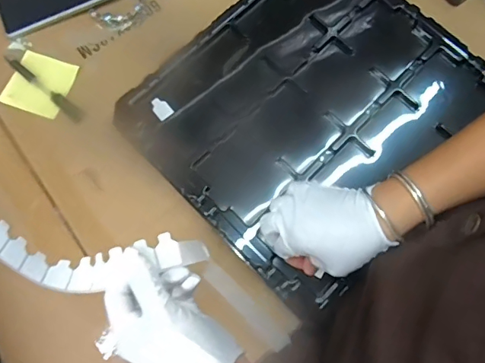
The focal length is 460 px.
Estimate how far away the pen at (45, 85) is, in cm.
58.6
